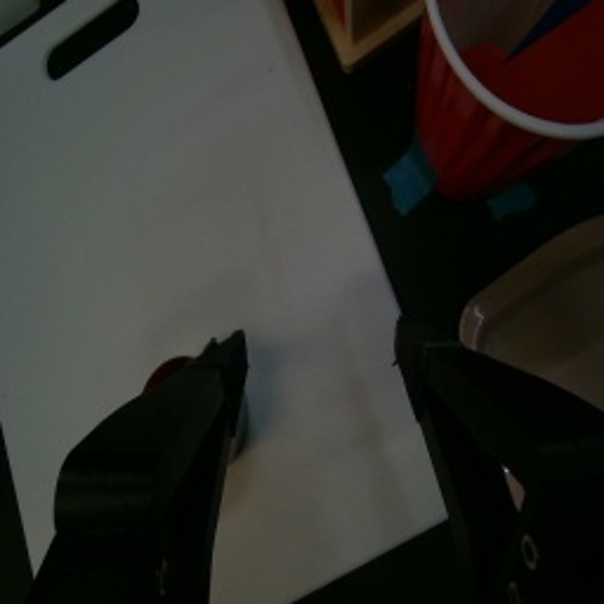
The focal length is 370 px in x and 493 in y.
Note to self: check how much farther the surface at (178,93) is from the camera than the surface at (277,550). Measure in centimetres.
Approximately 3.8 cm.
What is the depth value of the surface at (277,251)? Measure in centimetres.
It's 22.8 cm away.
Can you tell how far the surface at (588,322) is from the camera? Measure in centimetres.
That's 19.7 cm.
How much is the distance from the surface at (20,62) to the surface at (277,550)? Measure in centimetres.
Straight line: 31.4 cm.
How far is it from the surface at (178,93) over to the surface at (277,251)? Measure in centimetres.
I'd say 11.0 cm.
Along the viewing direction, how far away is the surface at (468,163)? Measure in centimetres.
Looks like 16.1 cm.
